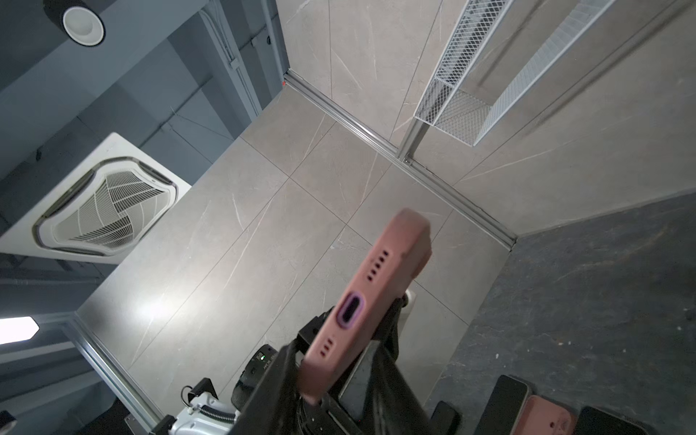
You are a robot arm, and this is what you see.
Tell me the distance from the viewpoint to the surface at (591, 201).
1. 0.327 m
2. 0.511 m
2
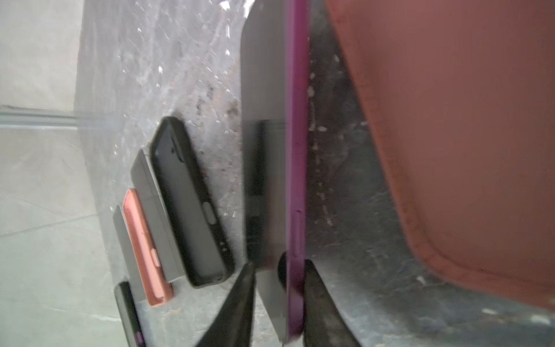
Tell me the distance from the viewpoint to the surface at (487, 169).
1. 0.069 m
2. 0.048 m
1
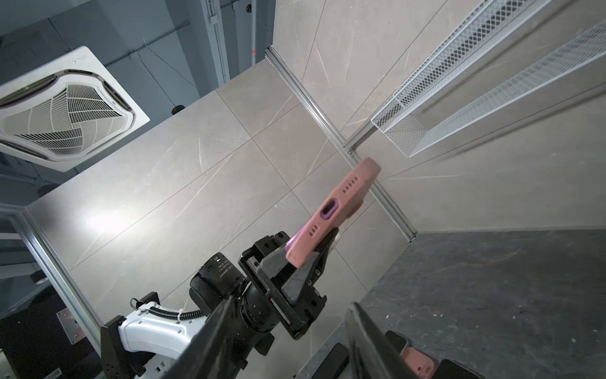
Tell me the distance from the viewpoint to the surface at (173, 228).
1. 0.744 m
2. 0.340 m
3. 0.156 m
1
